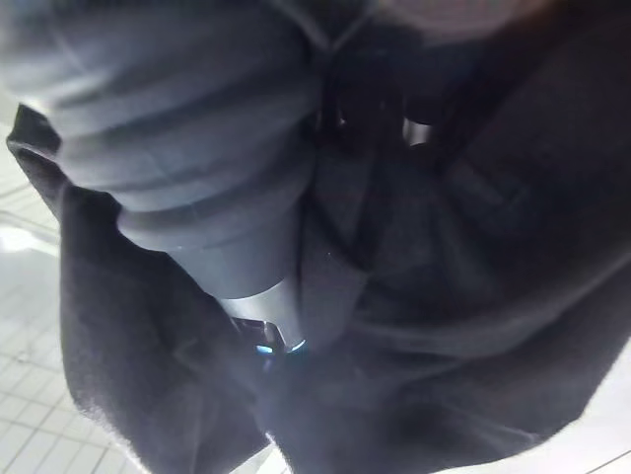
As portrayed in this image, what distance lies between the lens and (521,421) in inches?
3.56

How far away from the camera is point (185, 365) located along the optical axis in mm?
84

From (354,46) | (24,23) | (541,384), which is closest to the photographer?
(24,23)

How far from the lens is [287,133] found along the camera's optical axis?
2.14 inches

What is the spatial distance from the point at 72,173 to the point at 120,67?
2.4 centimetres

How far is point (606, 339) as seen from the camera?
0.216 ft

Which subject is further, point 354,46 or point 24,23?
point 354,46

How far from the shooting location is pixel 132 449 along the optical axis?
0.082m

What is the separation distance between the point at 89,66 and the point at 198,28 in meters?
0.015

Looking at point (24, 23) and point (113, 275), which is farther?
point (113, 275)

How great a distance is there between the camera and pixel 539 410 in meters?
0.086

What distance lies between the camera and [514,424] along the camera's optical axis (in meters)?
0.092

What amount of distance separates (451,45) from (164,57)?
0.048m

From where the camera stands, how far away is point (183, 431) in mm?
84

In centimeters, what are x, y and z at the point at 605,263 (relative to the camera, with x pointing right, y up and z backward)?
(5.5, -0.3, -5.4)

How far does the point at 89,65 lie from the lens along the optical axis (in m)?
0.038

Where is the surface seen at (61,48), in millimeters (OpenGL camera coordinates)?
(-31, 25, -36)

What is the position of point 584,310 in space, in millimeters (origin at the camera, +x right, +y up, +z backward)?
(61, -14, -65)

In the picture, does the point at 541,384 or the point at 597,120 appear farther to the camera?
the point at 541,384

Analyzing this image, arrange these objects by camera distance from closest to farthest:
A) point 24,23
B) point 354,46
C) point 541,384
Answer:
point 24,23 → point 354,46 → point 541,384

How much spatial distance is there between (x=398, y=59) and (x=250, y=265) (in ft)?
0.164

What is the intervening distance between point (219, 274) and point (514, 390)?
0.087 m

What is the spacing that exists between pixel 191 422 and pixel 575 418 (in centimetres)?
11.9
